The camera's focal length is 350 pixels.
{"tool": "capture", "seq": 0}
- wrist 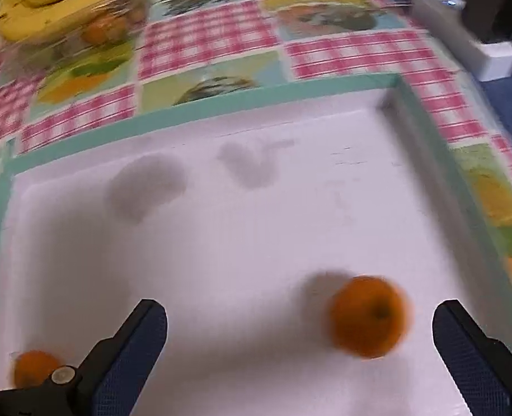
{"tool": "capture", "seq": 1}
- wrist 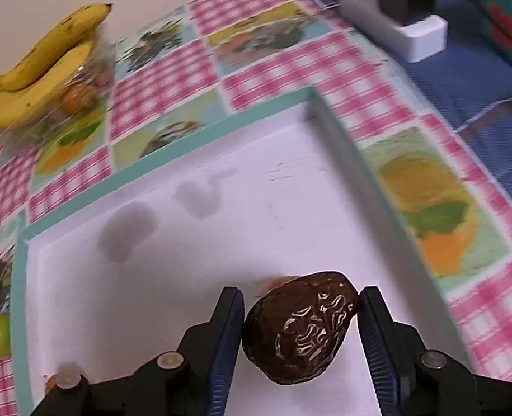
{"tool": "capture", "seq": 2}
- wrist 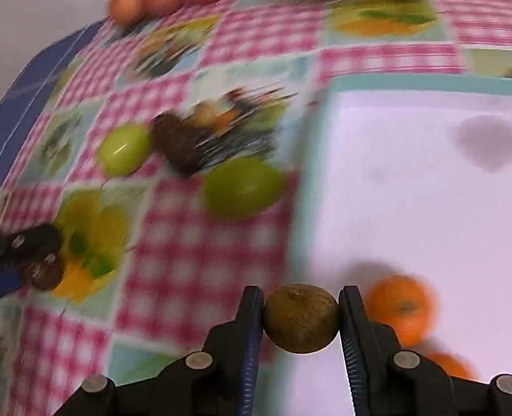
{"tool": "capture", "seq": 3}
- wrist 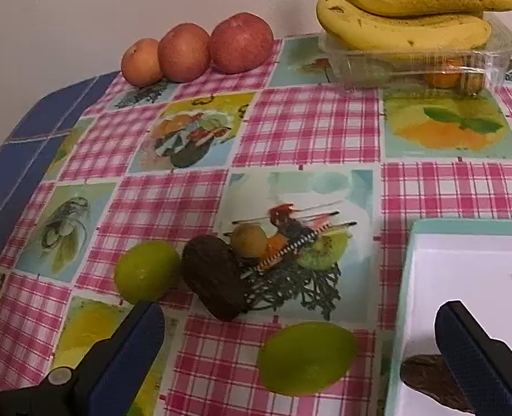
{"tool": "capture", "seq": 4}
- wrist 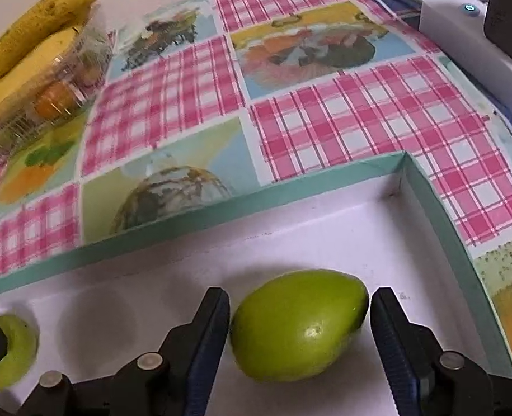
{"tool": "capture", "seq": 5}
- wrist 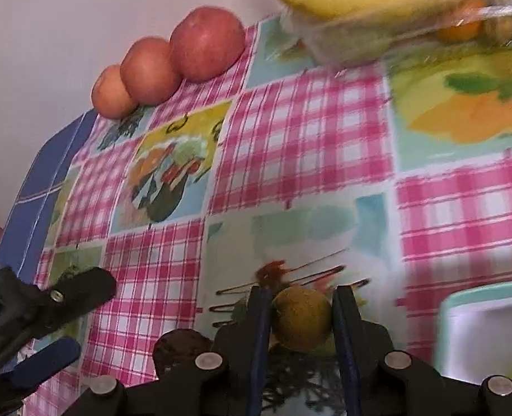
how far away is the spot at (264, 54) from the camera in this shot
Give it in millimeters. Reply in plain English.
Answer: 312 mm, roughly.
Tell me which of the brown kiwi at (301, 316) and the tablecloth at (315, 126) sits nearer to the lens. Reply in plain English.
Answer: The brown kiwi, I think.
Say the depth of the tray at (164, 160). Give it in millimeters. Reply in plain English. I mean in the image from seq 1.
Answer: The depth is 257 mm.
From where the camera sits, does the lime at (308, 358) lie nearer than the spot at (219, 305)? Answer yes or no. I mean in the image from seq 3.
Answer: Yes.
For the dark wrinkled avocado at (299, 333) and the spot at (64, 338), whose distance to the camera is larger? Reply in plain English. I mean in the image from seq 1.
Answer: I think the spot at (64, 338).
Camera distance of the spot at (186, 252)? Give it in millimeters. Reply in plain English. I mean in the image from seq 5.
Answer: It's 229 mm away.
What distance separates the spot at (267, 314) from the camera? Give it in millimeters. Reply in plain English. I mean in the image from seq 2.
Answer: I'd say 109 mm.
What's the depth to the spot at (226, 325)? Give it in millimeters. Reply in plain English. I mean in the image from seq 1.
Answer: 99 mm.
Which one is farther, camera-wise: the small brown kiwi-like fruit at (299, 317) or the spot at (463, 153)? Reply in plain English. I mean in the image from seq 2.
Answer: That would be the spot at (463, 153).
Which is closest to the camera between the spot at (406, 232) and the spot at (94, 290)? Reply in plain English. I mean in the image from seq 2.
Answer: Pretty sure it's the spot at (406, 232).
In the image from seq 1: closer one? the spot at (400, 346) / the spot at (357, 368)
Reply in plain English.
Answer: The spot at (400, 346) is closer to the camera.
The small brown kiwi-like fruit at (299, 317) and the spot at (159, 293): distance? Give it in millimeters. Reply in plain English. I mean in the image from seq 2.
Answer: Roughly 144 mm in a straight line.
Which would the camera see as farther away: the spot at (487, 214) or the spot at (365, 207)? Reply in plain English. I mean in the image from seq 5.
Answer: The spot at (365, 207) is further away.
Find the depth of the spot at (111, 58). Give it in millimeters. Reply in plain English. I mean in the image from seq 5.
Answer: It's 443 mm away.
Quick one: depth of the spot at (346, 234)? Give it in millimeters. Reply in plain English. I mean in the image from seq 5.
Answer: Approximately 172 mm.
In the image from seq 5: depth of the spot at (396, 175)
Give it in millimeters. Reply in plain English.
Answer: Roughly 167 mm from the viewpoint.
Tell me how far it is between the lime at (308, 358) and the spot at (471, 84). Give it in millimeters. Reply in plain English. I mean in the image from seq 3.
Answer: Just about 276 mm.
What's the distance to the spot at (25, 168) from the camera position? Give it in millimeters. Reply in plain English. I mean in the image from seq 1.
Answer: Around 365 mm.
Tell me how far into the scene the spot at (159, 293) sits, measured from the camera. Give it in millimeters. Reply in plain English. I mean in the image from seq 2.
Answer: It's 221 mm away.
